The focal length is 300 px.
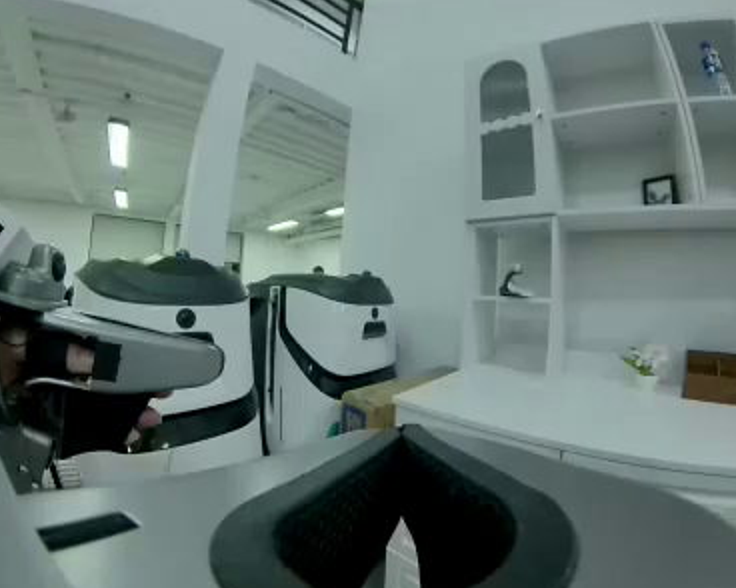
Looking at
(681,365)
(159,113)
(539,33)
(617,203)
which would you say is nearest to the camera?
(681,365)

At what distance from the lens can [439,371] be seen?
124.6 centimetres

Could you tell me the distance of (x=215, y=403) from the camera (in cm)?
82.3

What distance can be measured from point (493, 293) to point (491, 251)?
15.9 centimetres

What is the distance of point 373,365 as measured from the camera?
1279 millimetres

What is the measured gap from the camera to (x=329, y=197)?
376.3cm

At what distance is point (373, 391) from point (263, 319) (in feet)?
2.06

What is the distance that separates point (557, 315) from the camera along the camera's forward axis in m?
0.76

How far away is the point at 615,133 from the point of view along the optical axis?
2.361ft

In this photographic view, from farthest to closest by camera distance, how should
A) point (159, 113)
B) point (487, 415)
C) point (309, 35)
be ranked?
point (159, 113) → point (309, 35) → point (487, 415)

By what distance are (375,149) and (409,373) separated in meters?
1.35

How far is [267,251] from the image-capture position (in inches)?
197.90

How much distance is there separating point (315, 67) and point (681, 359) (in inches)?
95.94

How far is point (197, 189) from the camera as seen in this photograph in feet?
4.65

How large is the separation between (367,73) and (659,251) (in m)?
2.09

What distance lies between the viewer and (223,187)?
4.940 ft

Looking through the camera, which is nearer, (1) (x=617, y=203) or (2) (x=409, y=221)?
(1) (x=617, y=203)

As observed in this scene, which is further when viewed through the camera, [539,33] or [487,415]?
[539,33]

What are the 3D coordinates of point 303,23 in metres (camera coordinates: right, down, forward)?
(-0.546, -2.024, 1.800)

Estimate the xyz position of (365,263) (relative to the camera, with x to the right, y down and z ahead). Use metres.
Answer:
(-0.020, -0.186, 1.810)

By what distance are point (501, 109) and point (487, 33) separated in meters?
0.79

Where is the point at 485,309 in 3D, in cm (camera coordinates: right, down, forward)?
(41.0, 5.5, 101.4)

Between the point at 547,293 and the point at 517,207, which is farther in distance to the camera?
the point at 547,293
